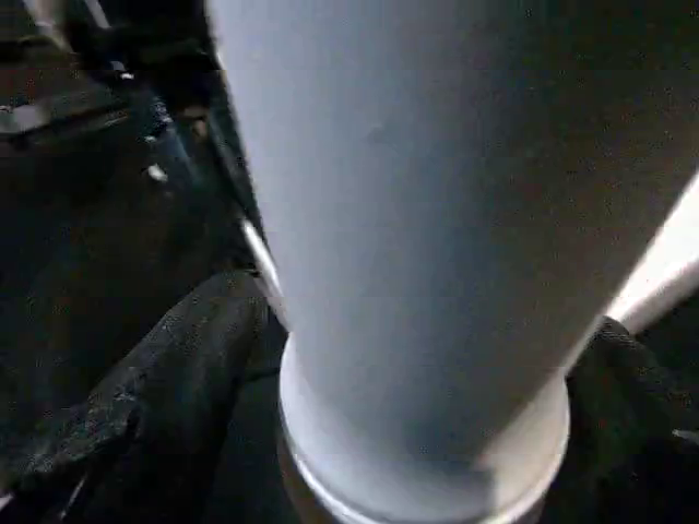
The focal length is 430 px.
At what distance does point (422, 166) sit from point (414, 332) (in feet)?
0.071

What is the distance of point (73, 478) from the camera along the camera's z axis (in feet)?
0.190

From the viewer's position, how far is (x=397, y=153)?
39 mm

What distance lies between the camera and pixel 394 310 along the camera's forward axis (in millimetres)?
51

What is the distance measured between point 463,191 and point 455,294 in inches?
0.50

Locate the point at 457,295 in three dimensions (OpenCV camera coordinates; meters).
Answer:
(0.012, 0.003, 0.048)

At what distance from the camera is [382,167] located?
0.040m

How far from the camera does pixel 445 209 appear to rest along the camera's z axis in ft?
0.136

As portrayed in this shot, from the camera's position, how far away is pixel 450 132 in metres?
0.037

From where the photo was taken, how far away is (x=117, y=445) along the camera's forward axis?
6.2 centimetres

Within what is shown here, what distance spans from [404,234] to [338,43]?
0.019 metres

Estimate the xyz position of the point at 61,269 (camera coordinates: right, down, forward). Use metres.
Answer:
(-0.133, 0.001, 0.197)

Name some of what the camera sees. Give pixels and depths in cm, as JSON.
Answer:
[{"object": "leg", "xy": [437, 217], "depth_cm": 4.2}]

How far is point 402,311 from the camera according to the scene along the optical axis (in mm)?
50

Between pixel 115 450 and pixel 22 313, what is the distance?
6.19 inches
